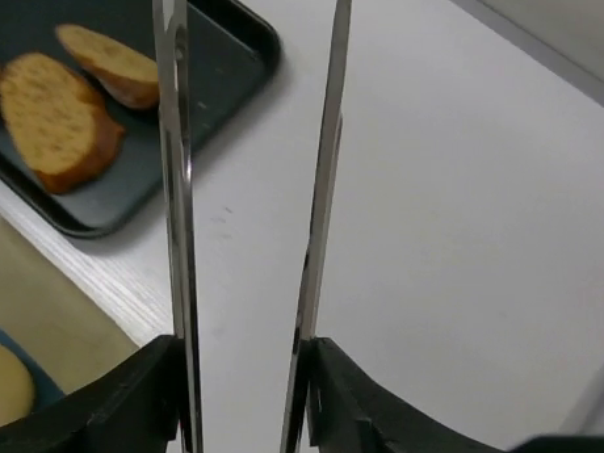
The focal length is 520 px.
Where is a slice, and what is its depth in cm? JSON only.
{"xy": [128, 75], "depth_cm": 37.8}
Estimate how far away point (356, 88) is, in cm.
43.2
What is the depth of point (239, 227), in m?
0.399
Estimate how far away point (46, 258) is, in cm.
38.5
